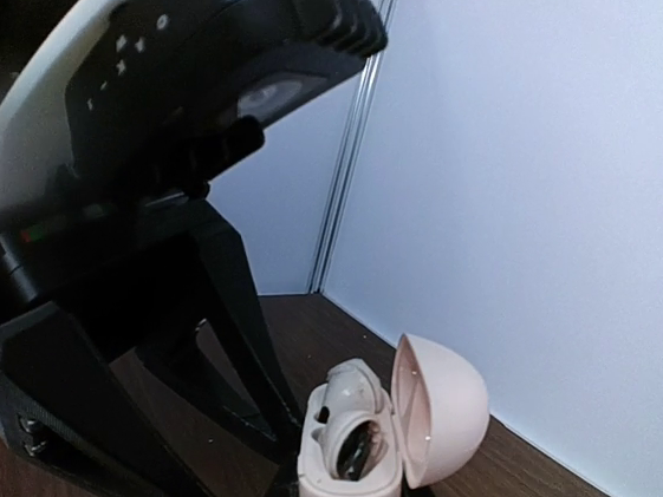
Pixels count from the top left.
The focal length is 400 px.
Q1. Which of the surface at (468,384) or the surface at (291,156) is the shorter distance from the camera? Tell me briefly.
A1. the surface at (468,384)

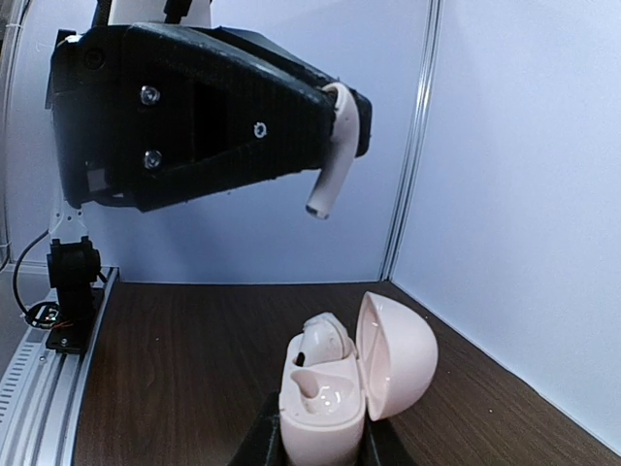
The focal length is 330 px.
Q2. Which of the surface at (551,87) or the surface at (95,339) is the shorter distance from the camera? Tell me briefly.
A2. the surface at (95,339)

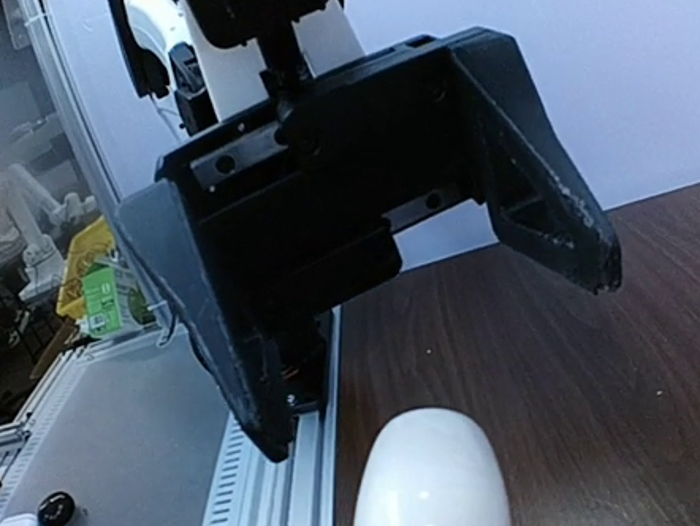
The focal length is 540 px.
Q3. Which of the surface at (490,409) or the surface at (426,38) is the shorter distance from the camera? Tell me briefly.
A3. the surface at (426,38)

